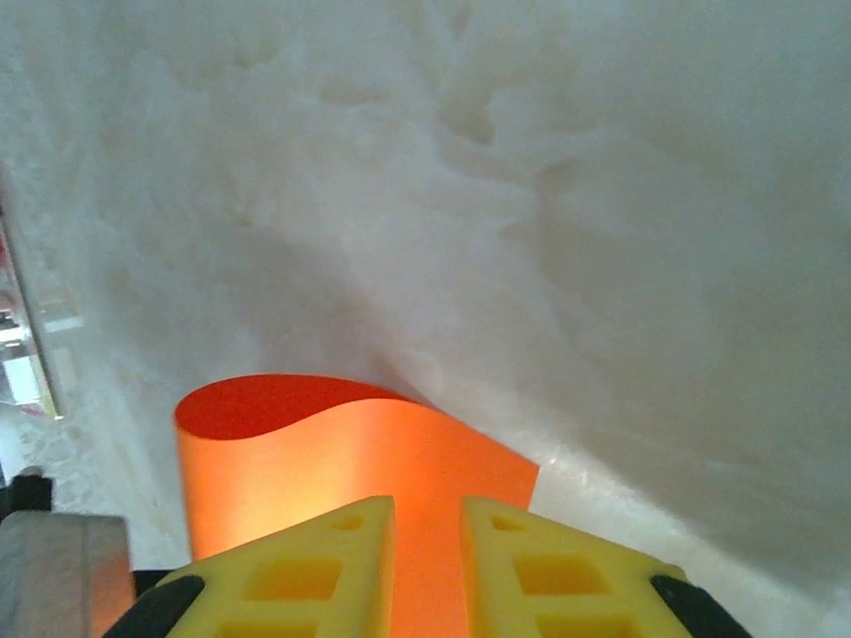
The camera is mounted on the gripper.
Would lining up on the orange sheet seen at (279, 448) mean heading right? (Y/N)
N
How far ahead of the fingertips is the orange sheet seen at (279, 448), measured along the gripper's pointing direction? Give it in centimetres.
2.2 centimetres from the fingertips.
